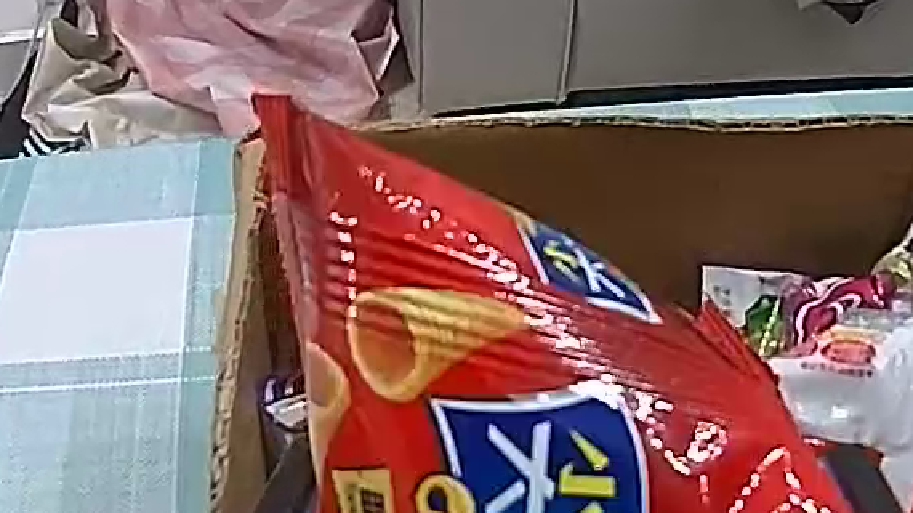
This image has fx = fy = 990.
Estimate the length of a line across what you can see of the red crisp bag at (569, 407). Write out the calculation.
Real span ≈ 5.2 cm
Edge pixels: (307, 435), (774, 386)
Apparent span = sqrt((774 - 307)^2 + (435 - 386)^2) = 470 px
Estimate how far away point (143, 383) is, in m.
0.371
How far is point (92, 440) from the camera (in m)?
0.345
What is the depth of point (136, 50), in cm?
151.0
